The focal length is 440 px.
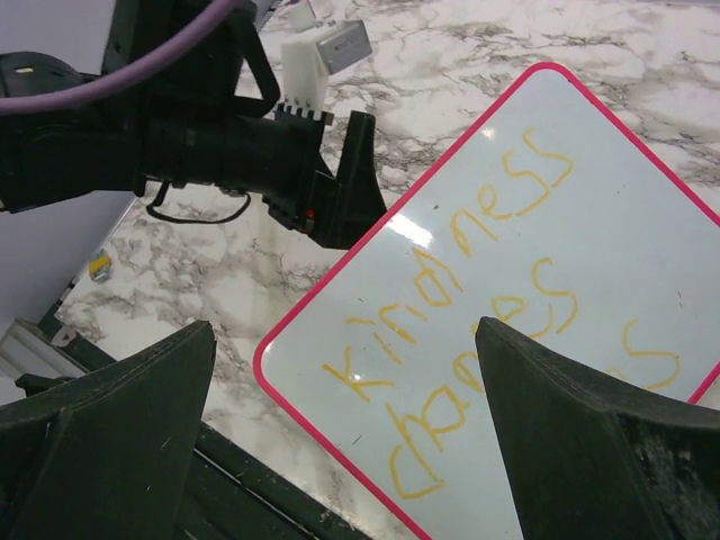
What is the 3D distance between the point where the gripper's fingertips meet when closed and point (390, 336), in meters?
0.186

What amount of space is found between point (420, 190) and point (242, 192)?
5.34 inches

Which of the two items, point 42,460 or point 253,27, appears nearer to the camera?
point 42,460

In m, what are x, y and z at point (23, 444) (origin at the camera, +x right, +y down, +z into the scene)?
(-0.053, 0.027, 0.068)

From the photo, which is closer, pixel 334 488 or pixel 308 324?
pixel 308 324

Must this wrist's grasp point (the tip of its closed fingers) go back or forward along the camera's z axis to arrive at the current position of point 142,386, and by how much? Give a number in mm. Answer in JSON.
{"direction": "back", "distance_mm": 45}

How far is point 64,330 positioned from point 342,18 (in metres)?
0.649

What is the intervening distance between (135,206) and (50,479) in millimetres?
695

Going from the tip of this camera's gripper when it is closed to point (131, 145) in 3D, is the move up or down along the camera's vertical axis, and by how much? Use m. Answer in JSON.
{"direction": "up", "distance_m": 0.093}

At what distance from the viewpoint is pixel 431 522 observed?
12.50 inches

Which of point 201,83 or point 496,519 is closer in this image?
point 201,83

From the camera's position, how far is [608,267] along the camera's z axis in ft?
1.155

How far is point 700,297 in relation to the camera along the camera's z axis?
35.6 centimetres

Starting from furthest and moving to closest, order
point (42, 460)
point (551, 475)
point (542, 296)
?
1. point (542, 296)
2. point (551, 475)
3. point (42, 460)

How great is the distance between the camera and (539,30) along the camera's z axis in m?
0.589

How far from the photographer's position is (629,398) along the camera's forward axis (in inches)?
3.17

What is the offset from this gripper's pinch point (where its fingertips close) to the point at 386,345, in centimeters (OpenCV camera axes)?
(2.4, 3.5, 18.1)

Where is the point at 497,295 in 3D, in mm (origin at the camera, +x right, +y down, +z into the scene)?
(104, 18, 342)

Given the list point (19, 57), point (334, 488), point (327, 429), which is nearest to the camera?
point (19, 57)

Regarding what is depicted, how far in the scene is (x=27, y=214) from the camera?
2.024 ft

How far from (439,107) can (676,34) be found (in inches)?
11.40

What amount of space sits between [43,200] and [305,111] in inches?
6.87

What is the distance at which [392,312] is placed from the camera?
1.093ft

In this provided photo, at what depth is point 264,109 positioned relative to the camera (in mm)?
292

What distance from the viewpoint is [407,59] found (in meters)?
0.640

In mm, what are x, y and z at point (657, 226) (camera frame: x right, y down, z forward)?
(243, -38, 360)
